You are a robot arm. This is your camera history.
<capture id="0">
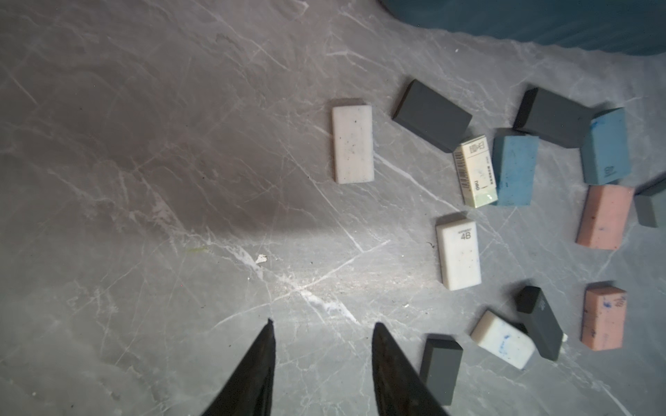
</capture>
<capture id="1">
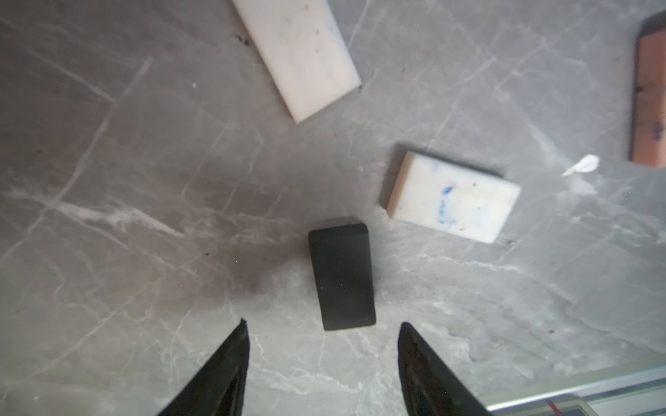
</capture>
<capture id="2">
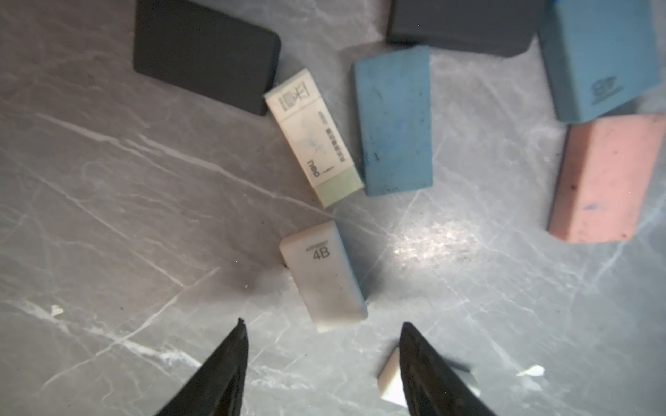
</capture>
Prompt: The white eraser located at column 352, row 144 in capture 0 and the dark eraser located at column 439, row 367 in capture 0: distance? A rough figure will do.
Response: My estimate is 7 inches.

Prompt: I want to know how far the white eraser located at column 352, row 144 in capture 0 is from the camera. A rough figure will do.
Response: Estimated at 6 inches.

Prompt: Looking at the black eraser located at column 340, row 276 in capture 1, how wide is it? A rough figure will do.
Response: Something like 1 inch.

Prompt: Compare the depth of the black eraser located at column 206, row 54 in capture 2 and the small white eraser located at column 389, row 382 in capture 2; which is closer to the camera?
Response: The closer one is the black eraser.

